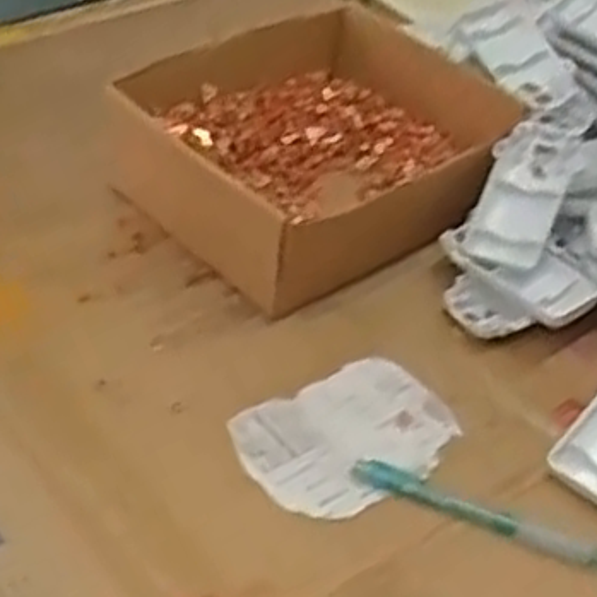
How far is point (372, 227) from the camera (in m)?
0.678
